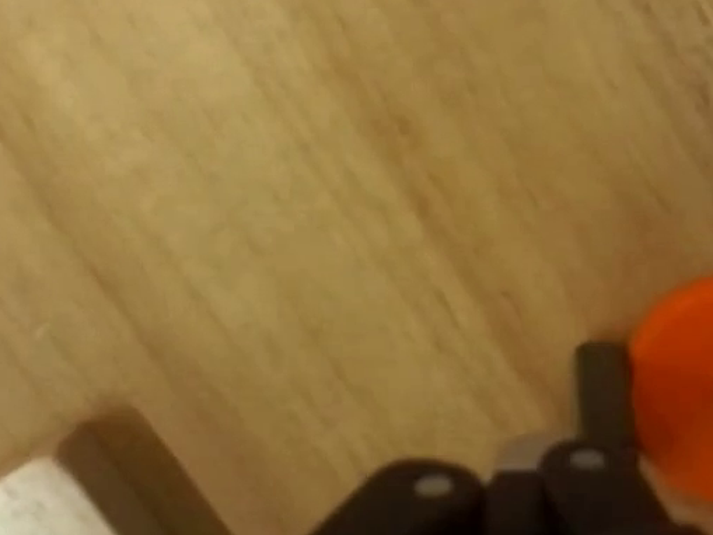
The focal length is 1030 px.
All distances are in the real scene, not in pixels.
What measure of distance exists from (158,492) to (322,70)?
7.5cm

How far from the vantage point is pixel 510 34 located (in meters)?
0.152

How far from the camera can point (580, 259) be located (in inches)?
6.22

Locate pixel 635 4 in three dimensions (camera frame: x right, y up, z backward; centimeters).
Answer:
(4.1, 3.9, -14.8)

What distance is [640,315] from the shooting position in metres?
0.158

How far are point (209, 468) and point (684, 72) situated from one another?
0.099m

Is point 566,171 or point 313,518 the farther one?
point 313,518

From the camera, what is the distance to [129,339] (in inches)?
6.77

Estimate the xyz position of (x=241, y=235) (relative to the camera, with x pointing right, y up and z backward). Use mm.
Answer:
(-17, 5, -165)

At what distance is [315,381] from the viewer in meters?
0.169

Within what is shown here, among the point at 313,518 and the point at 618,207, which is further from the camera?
the point at 313,518

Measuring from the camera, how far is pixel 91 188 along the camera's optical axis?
167 mm

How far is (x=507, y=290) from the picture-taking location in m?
0.161

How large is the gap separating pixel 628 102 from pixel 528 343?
0.041 metres

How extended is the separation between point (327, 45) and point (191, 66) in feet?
0.067

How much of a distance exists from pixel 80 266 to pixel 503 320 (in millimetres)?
66

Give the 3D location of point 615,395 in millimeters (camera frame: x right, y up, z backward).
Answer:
(36, -18, -141)

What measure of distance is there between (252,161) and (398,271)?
0.027m

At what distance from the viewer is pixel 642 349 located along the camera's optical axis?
14.9 centimetres

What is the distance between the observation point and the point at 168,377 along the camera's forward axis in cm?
17.3
